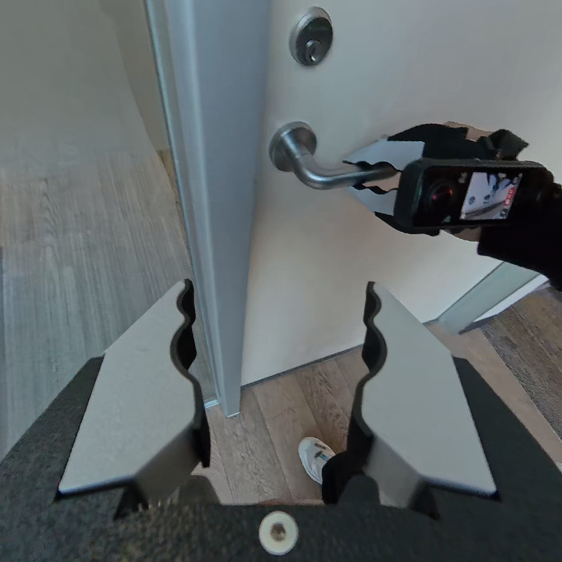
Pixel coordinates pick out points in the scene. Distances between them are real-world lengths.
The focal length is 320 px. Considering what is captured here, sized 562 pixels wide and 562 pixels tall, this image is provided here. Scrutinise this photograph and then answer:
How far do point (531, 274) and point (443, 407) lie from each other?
1115mm

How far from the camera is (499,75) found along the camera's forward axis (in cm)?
40.3

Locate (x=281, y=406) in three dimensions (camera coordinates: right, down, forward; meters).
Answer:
(0.002, 0.425, 1.024)

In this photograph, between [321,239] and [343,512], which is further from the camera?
[321,239]

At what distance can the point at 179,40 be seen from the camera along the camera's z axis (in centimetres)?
18.2

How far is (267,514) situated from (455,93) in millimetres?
476

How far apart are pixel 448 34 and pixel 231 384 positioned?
2.142 ft

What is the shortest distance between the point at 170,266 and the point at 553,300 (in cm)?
176.6

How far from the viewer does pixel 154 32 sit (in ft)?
0.74

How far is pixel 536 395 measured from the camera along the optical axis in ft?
3.94

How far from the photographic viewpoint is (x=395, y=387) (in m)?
0.08

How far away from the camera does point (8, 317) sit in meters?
1.13

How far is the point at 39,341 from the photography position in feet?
3.60

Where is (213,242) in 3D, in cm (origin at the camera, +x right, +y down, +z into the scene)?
(-6.5, -3.4, 30.7)

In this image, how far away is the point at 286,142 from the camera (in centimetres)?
34.4

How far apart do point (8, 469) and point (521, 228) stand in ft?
1.07

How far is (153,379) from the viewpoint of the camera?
8.1 centimetres

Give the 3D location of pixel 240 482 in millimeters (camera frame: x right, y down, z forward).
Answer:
(-122, 600, 879)

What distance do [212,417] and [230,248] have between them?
821mm
